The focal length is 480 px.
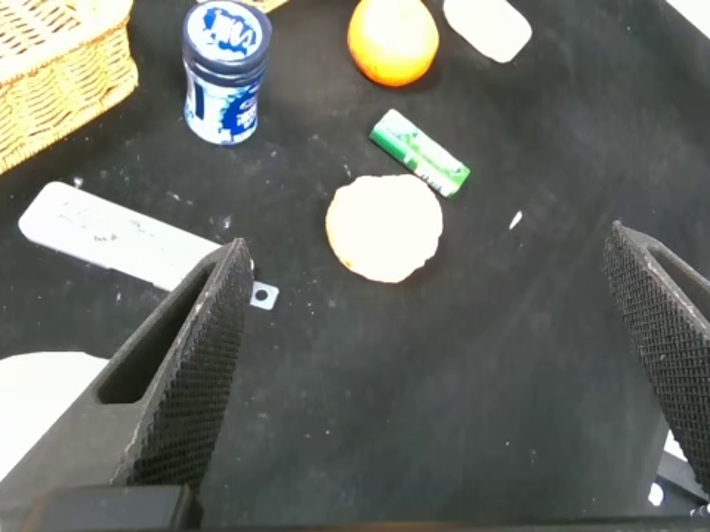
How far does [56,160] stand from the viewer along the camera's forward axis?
30.6 centimetres

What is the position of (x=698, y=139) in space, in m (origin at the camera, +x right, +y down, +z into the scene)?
(0.391, -0.144, 0.512)

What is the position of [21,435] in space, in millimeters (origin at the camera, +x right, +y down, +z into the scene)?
(-148, 75, 222)

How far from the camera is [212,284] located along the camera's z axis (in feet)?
0.335

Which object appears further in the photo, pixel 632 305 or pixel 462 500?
pixel 462 500

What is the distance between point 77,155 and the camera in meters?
0.310

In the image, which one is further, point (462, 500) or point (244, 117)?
point (244, 117)

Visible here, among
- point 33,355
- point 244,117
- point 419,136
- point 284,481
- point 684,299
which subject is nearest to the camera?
point 684,299

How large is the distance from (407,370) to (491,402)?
0.066m

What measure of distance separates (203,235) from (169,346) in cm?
23.5

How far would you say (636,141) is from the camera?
48.0cm

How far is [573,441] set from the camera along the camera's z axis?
0.335m

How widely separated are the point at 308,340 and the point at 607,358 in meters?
0.243

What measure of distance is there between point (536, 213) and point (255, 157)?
0.238 meters

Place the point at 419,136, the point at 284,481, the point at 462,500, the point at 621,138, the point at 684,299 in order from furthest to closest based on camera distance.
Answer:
1. the point at 621,138
2. the point at 419,136
3. the point at 462,500
4. the point at 284,481
5. the point at 684,299

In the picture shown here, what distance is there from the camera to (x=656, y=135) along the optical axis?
493 millimetres

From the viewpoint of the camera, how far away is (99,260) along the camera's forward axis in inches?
11.12

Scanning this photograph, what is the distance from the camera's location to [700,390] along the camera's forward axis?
8.1cm

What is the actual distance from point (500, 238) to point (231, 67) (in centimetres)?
23.6

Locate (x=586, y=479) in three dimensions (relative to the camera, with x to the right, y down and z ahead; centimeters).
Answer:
(16.5, 15.2, 32.8)

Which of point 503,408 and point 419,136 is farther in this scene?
point 419,136

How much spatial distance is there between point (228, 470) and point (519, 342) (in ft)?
0.718

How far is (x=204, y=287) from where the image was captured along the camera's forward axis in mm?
101
